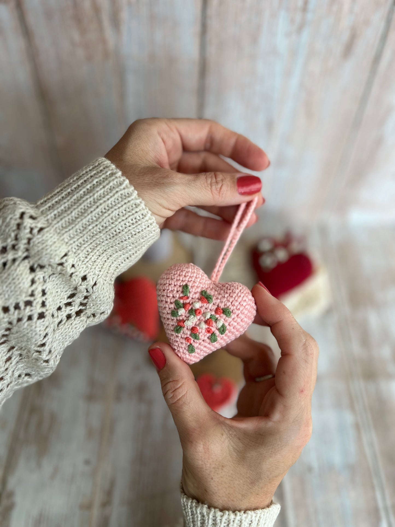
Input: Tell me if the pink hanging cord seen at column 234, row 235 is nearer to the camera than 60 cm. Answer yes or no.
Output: yes
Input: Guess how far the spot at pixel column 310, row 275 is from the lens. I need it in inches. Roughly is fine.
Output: 20 in
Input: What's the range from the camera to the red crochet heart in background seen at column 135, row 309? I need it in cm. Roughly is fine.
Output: 49 cm
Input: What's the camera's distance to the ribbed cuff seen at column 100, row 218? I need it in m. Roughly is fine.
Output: 0.33 m
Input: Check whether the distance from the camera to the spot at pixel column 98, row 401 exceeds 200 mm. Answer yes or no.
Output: yes
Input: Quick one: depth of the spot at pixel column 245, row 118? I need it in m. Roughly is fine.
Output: 0.47 m
